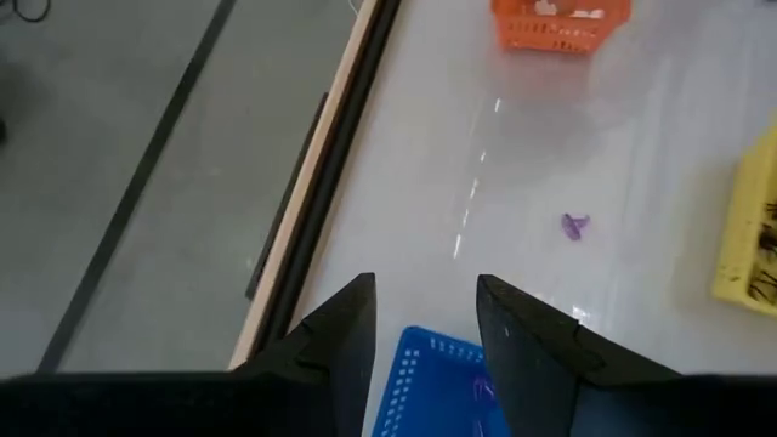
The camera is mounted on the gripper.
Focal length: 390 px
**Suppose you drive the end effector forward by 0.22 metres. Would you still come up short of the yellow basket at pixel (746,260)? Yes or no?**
No.

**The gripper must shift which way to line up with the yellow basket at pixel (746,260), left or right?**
Hmm, right.

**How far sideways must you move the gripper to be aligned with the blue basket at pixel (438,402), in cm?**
About 2.6 centimetres right.

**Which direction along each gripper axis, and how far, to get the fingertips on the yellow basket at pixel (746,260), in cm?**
The gripper should go 22.5 centimetres right, 5.7 centimetres down and 13.9 centimetres forward.

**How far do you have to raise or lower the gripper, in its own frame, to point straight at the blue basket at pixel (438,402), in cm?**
The TCP, moving up or down in the gripper's frame to center on the blue basket at pixel (438,402), needs to go 18.4 centimetres down.

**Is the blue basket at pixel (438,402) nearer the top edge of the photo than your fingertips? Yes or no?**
No.

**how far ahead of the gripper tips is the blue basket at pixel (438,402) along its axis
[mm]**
Still 146 millimetres.

